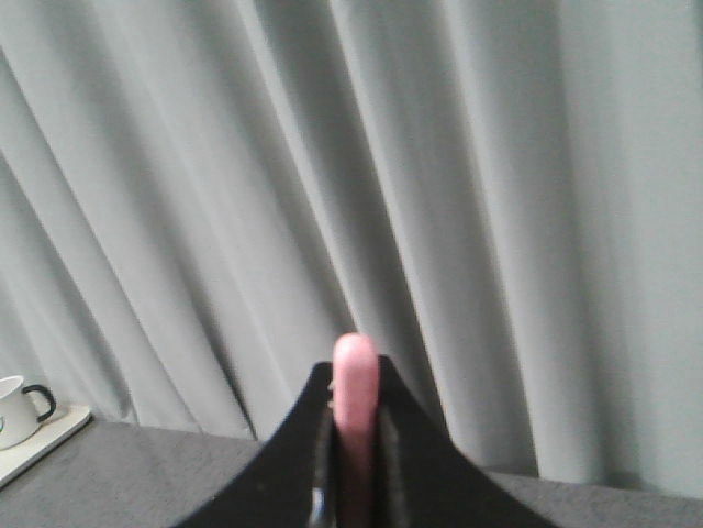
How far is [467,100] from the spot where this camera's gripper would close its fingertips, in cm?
33.9

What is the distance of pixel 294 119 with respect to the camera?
474 mm

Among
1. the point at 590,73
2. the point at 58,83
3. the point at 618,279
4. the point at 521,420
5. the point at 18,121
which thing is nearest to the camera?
the point at 590,73

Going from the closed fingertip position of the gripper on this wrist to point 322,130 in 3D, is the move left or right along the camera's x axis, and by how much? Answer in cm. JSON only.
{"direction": "left", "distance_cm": 2.6}

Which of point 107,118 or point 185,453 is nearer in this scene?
point 107,118

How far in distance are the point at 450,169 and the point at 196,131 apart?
0.25 m

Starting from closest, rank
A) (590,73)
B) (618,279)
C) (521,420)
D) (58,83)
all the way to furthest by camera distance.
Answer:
(590,73) → (618,279) → (521,420) → (58,83)

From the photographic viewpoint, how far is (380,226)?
52.8 cm

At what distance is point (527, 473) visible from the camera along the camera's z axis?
548 mm

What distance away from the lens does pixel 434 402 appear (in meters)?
0.59

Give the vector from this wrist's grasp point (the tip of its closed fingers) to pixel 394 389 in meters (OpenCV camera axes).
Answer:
(0.005, -0.007, -0.020)

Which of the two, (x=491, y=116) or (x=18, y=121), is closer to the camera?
(x=491, y=116)

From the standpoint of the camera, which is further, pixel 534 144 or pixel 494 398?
pixel 494 398

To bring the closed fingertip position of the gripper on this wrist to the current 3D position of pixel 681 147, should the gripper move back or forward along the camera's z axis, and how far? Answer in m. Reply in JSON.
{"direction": "forward", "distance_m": 0.250}

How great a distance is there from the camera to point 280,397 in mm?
678

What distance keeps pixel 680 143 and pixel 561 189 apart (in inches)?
3.48

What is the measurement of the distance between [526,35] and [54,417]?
915 mm

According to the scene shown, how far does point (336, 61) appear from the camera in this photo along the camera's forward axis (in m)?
0.48

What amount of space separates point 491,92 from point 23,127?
57.4 centimetres

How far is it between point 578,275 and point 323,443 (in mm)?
437

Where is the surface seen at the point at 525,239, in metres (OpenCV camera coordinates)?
(0.144, -0.010, 0.440)

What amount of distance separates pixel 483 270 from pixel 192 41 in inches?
13.48

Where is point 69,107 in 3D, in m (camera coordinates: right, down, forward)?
(-0.302, -0.156, 0.593)

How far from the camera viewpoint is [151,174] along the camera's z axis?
63.4 centimetres

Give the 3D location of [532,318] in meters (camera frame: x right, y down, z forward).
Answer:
(0.158, 0.058, 0.465)

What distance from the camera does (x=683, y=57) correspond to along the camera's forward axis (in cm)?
34.5

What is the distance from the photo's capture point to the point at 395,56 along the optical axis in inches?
17.09
